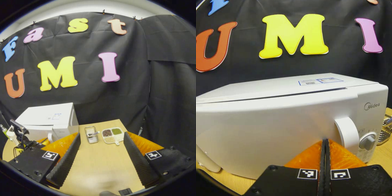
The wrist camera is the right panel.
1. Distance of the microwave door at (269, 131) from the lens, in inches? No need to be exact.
5 inches
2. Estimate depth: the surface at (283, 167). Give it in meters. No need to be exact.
0.08 meters
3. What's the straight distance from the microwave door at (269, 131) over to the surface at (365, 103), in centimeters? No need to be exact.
13 centimeters
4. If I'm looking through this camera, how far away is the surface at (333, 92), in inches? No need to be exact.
5 inches
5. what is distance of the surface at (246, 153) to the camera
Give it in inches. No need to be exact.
6 inches
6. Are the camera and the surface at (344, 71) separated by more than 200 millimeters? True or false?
true
